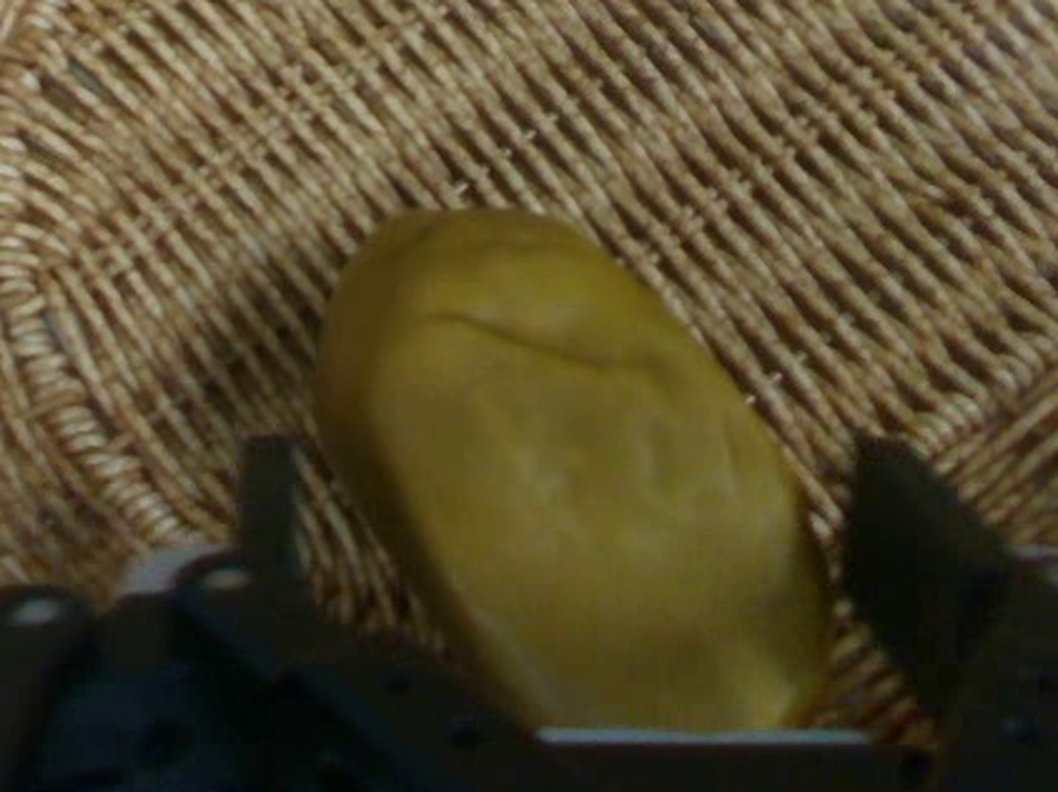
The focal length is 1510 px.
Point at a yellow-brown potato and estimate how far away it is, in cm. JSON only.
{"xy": [567, 477], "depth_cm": 18.7}
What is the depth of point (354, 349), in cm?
20.4
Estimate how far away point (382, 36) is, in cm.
26.8
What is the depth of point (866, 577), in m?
0.169
